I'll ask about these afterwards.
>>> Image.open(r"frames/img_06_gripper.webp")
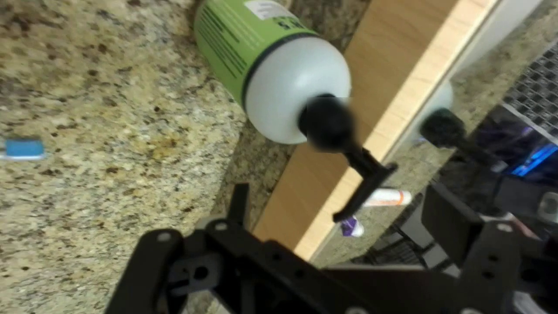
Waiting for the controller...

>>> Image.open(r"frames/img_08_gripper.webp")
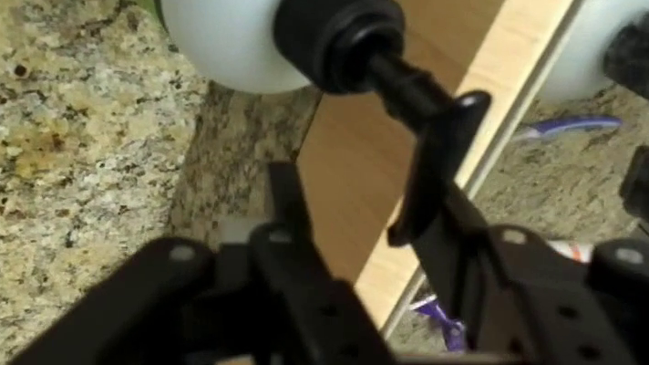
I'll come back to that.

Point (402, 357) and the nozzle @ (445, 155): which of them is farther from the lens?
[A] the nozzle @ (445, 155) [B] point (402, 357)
A
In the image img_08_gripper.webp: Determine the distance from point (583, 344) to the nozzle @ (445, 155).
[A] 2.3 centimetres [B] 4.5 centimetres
B
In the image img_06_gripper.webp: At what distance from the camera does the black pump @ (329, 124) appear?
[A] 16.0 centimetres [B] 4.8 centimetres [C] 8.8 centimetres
A
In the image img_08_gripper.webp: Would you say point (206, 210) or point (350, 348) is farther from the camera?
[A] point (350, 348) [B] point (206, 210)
B
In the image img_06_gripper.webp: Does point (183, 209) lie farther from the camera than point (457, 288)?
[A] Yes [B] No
A
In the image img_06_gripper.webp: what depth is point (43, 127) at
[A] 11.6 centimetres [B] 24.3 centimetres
B
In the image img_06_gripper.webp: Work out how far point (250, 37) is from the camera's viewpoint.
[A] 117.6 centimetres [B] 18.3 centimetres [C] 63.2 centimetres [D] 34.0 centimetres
B
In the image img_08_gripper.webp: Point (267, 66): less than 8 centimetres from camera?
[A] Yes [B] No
B
